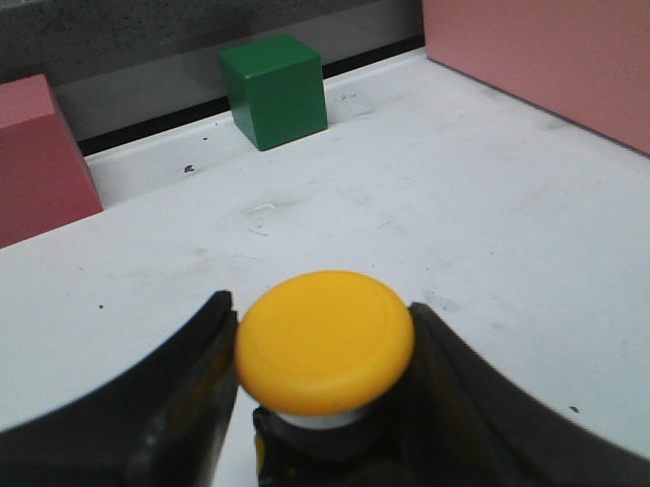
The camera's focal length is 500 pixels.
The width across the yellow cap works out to 4 centimetres.
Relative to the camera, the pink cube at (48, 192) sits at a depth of 26 centimetres.
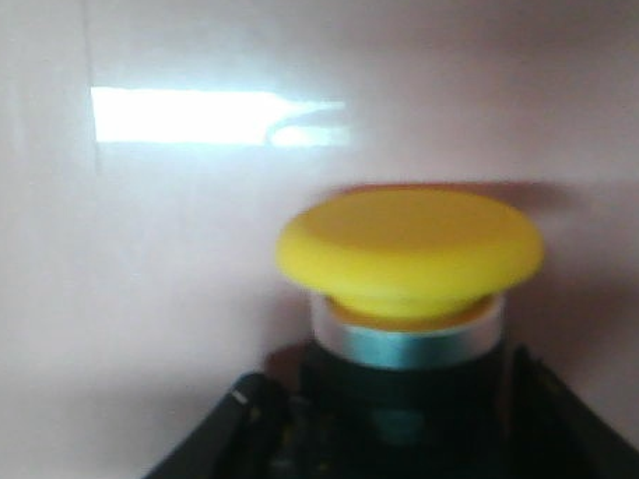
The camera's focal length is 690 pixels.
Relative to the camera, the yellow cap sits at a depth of 9 centimetres.
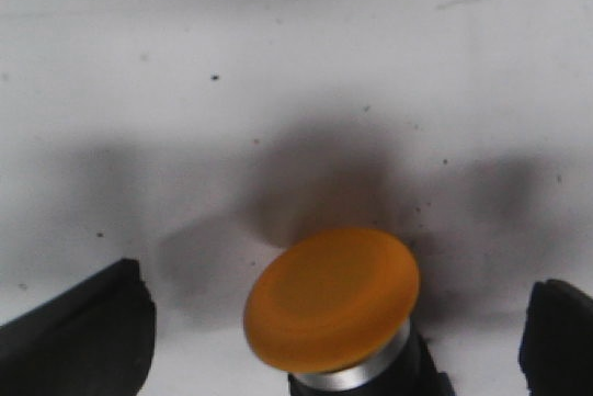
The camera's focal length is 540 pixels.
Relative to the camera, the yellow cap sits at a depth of 11 centimetres.
